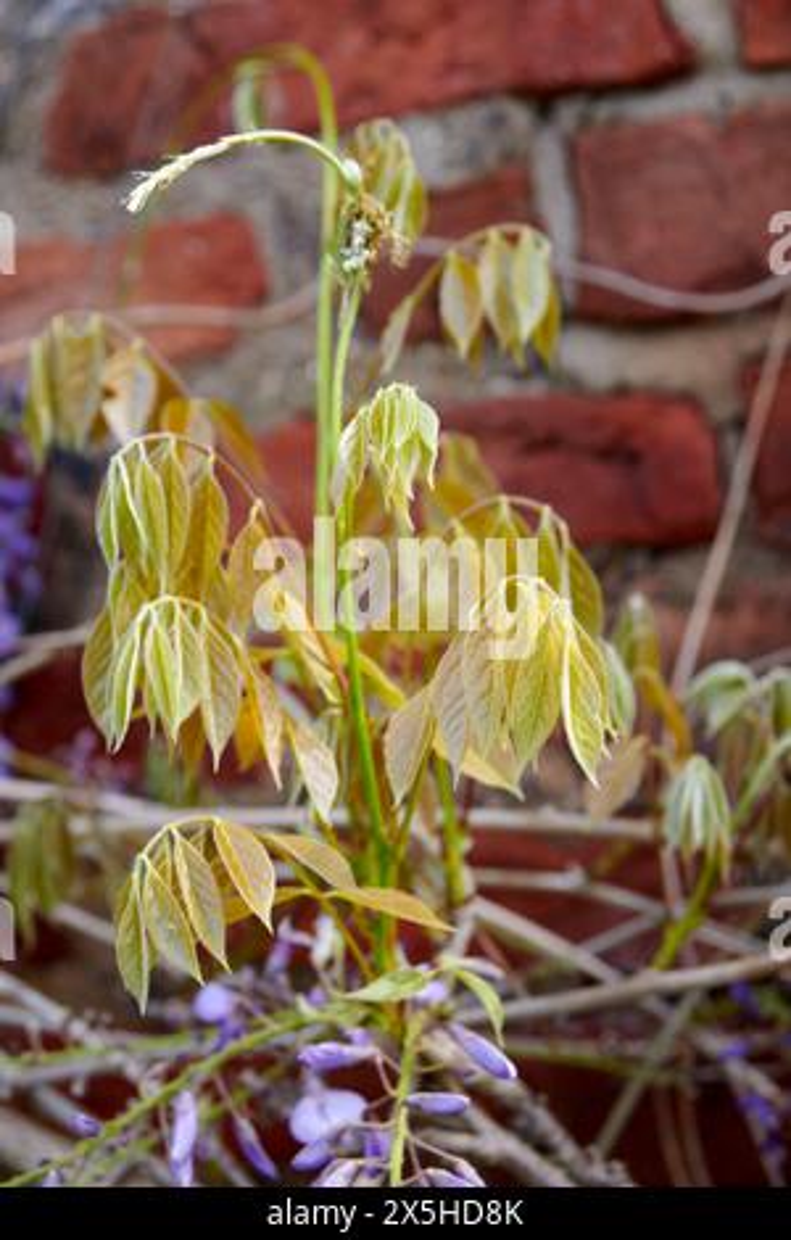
Question: How much is the width of the purple wisteria flower seen at (x=183, y=1138) in meters?
Answer: Approx. 0.009m

Question: How long is the purple wisteria flower seen at (x=183, y=1138) from one end to the other in meters?
Answer: Approx. 0.032m

Question: How wide is the plant stem seen at (x=354, y=639) from the gripper's point of view in meters?
Answer: Approx. 0.003m

